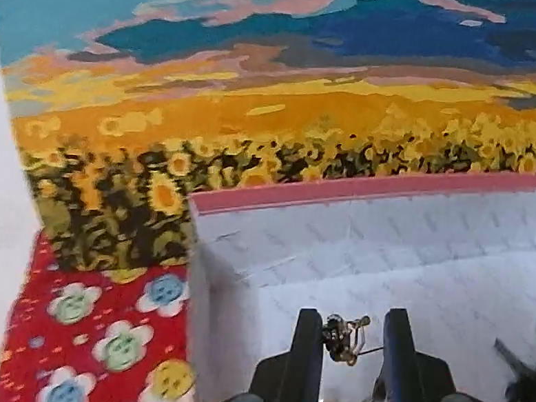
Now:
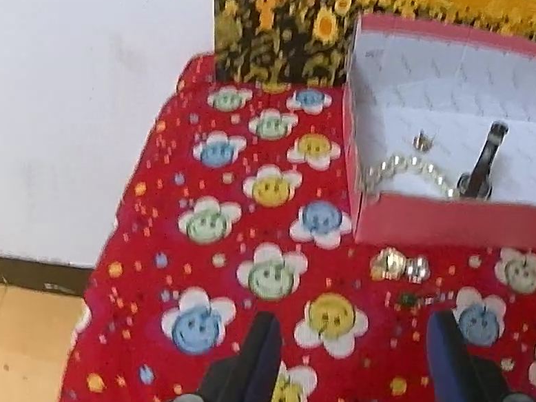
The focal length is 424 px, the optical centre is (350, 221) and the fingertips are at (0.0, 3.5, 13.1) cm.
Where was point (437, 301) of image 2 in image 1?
out of view
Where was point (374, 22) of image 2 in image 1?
[217, 199]
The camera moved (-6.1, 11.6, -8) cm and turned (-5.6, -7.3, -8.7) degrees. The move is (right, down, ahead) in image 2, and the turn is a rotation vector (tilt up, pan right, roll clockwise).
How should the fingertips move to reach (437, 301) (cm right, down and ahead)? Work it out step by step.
Match in image 1: out of view, so can't triangulate
Estimated depth ≈ 24.8 cm
Right of the camera ≈ 5.2 cm
Down from the camera ≈ 4.8 cm
From the fingertips = (right, down, depth) − fingertips = (5.2, 4.8, 24.8) − (0.0, 3.5, 13.1) = (5.2, 1.3, 11.7) cm
Would the fingertips close on that exact spot? no
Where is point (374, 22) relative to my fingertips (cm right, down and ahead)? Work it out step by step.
Match in image 1: (217, 199)
Lens distortion: too large to triangulate
Estimated depth ≈ 31.1 cm
Right of the camera ≈ 1.9 cm
Down from the camera ≈ -15.8 cm
From the fingertips = (right, down, depth) − fingertips = (1.9, -15.8, 31.1) − (0.0, 3.5, 13.1) = (1.9, -19.3, 18.0) cm
Would the fingertips close on that exact spot? no
